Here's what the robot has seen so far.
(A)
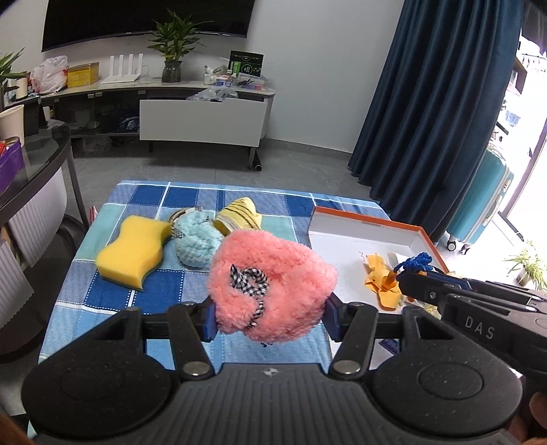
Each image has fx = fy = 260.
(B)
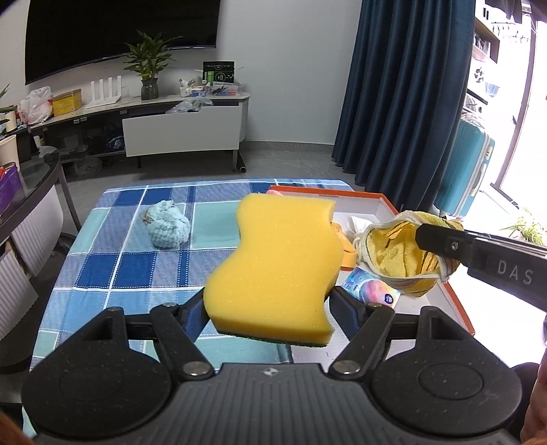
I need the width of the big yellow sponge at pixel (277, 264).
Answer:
about 0.058 m
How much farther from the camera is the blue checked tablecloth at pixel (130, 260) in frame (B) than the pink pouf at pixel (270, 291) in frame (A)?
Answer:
0.196 m
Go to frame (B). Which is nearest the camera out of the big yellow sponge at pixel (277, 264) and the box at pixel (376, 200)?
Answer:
the big yellow sponge
